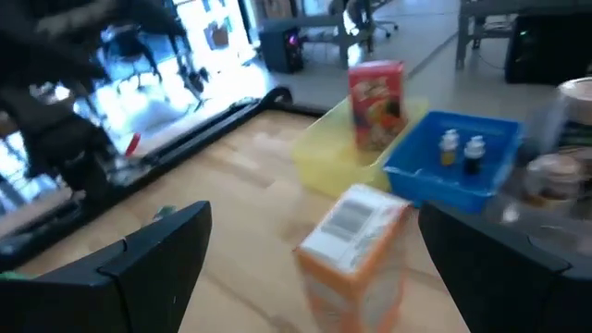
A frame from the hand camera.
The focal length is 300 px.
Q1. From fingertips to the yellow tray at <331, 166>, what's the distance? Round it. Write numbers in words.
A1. Twenty-five centimetres

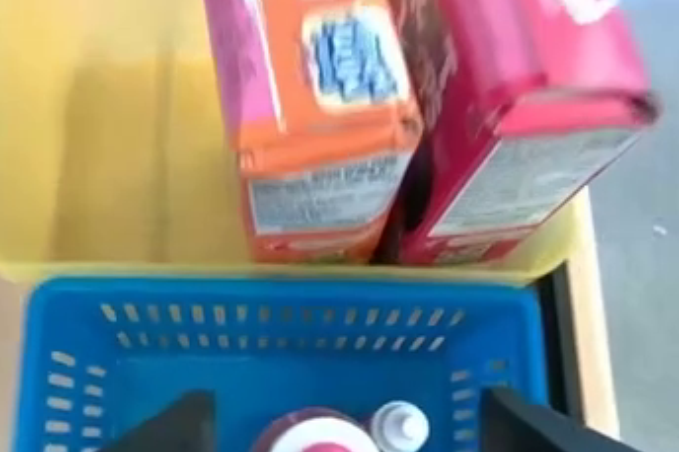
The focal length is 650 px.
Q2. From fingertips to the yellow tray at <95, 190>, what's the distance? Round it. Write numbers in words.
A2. Nineteen centimetres

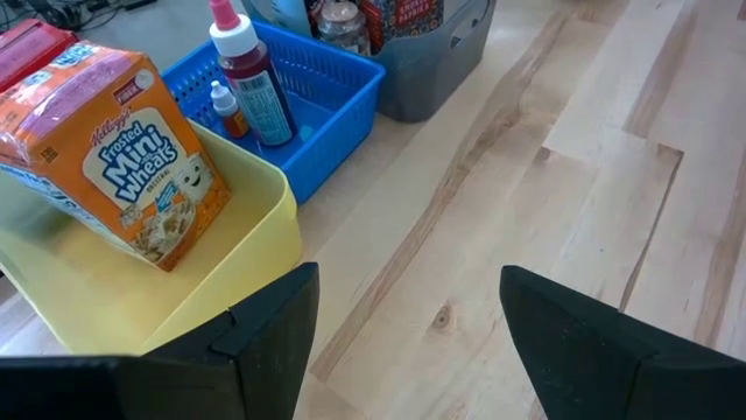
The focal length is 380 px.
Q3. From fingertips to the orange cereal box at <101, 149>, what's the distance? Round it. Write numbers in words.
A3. Seventeen centimetres

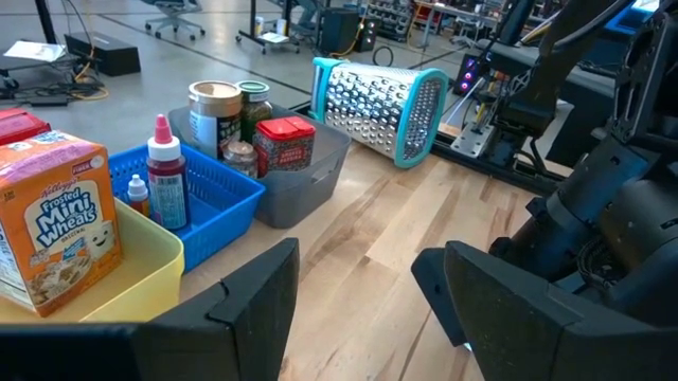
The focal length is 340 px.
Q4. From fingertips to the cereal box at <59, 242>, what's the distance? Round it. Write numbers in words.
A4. Twenty-five centimetres

